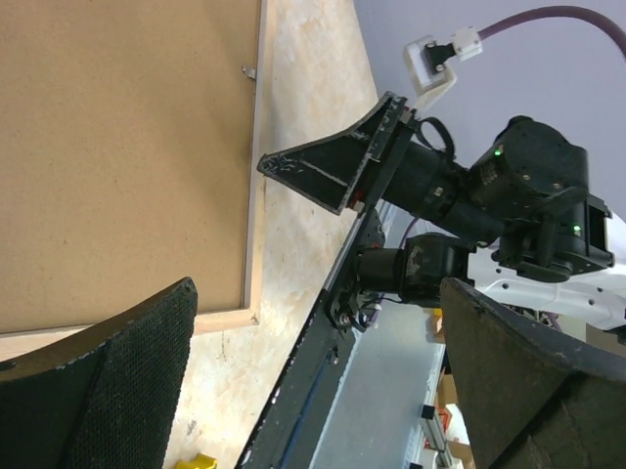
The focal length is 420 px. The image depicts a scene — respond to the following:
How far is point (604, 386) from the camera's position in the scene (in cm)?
6.4

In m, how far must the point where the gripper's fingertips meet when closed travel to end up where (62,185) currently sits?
0.181

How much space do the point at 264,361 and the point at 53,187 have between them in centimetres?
25.7

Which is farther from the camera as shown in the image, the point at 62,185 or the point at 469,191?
the point at 469,191

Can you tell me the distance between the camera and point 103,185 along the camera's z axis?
0.876ft

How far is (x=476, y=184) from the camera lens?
31.4 cm

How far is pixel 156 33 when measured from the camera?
302 millimetres

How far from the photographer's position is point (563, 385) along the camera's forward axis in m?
0.074

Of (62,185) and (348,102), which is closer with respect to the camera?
(62,185)

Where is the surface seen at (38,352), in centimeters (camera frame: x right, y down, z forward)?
(-5.3, 2.3, 8.2)

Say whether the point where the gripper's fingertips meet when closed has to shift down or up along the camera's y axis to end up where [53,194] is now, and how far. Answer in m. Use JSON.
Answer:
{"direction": "up", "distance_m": 0.042}

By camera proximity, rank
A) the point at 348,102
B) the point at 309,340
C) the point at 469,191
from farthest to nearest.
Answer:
the point at 348,102 > the point at 309,340 > the point at 469,191

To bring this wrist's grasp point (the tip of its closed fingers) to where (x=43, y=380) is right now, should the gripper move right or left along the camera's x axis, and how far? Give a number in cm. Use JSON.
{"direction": "left", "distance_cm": 4.4}

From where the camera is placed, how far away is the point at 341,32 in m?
0.565

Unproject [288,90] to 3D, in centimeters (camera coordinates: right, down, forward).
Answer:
(-2.7, -15.4, 45.2)

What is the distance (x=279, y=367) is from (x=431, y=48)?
0.334 meters

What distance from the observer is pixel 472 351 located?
0.382ft

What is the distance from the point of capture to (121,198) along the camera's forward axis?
27.8 cm

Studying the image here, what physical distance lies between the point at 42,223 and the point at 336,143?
204 millimetres

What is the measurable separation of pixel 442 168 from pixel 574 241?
0.396 feet

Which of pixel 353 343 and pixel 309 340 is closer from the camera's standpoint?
pixel 309 340

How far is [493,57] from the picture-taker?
0.635 m

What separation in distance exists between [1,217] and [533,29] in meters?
0.665

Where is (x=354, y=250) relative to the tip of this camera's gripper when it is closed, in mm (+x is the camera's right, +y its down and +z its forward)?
(55, 3, 432)

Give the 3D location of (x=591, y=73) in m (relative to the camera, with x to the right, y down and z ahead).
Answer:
(0.403, -0.233, 0.600)

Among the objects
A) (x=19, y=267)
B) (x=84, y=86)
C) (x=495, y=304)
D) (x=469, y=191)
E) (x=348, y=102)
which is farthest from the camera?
(x=348, y=102)

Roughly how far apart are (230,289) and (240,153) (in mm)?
122
